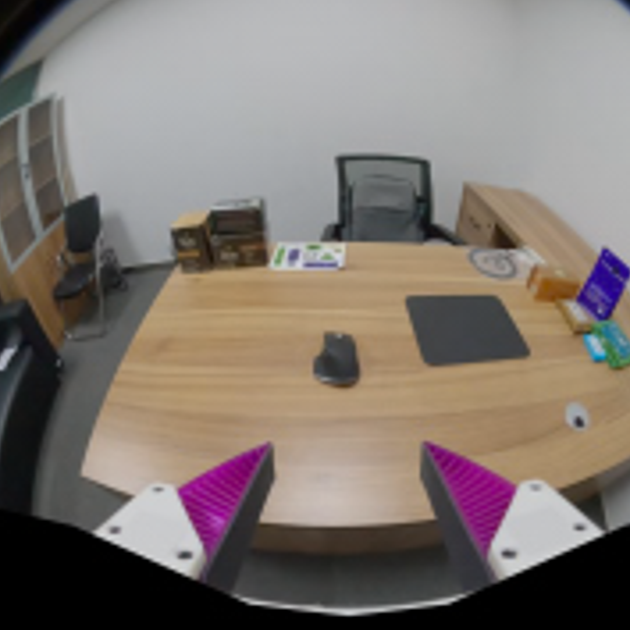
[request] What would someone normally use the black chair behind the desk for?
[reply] Sitting on while working
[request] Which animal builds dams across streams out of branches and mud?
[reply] The beaver
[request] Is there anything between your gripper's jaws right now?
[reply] No, my gripper is open and isn't holding anything.
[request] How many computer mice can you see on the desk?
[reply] Just one
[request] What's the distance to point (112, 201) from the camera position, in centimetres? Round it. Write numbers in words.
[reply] one hundred eighty-seven centimetres
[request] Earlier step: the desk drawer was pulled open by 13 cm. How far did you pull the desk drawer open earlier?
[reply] The desk drawer was pulled open by 13 cm.
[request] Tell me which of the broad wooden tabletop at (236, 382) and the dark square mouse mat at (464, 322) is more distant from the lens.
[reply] the dark square mouse mat
